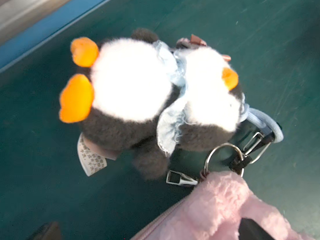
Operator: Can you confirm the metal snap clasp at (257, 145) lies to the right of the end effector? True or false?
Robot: true
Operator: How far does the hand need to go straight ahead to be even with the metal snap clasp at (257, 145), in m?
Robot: 0.066 m or so.
